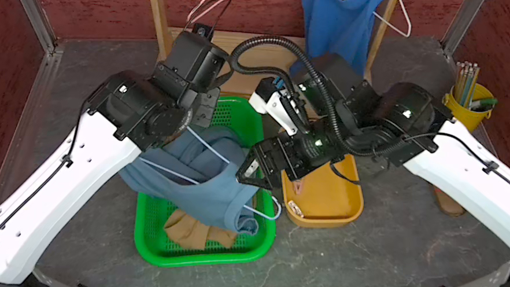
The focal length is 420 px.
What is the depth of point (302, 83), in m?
0.501
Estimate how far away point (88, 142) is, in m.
0.437
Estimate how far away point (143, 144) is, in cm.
46.6
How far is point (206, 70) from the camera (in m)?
0.516
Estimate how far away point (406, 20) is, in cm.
73.7
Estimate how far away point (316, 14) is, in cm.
97.8
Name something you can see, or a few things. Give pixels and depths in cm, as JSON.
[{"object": "white wire hanger", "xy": [407, 34], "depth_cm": 74.4}]
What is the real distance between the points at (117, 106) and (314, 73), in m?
0.226
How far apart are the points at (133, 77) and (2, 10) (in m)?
0.746
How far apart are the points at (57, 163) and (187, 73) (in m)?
0.171
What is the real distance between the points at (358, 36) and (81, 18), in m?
0.779
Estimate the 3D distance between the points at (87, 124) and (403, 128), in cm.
33.4
